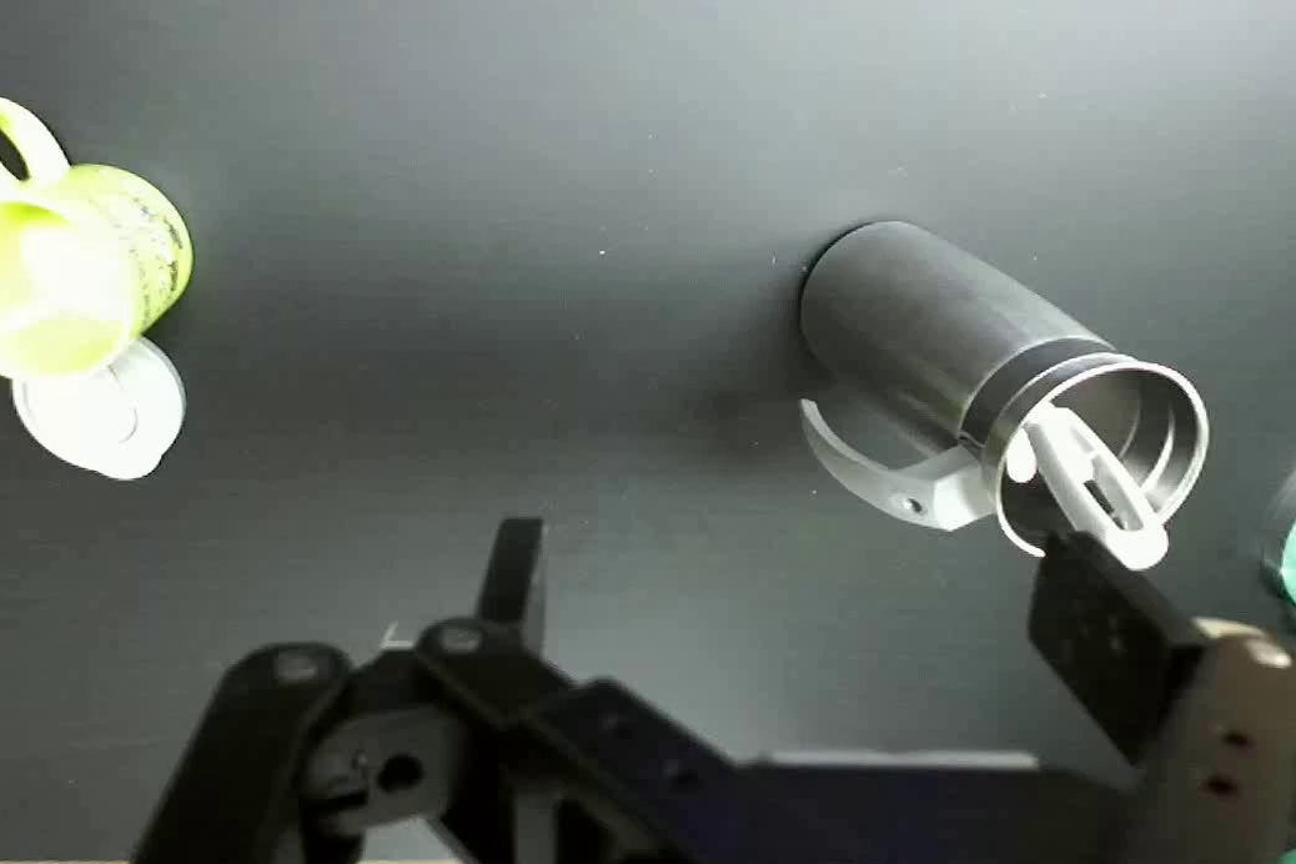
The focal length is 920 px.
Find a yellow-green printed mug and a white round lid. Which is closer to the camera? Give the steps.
Yellow-green printed mug: pixel (56, 275), depth ≈ 45.2 cm
White round lid: pixel (112, 418), depth ≈ 50.8 cm
Depths: 45.2 < 50.8
Closer: yellow-green printed mug
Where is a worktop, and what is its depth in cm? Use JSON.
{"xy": [593, 337], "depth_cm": 54.2}
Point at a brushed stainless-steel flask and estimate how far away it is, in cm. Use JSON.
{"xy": [932, 311], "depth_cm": 41.6}
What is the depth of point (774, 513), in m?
0.610
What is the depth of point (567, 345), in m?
0.542
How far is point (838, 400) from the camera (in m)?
0.579
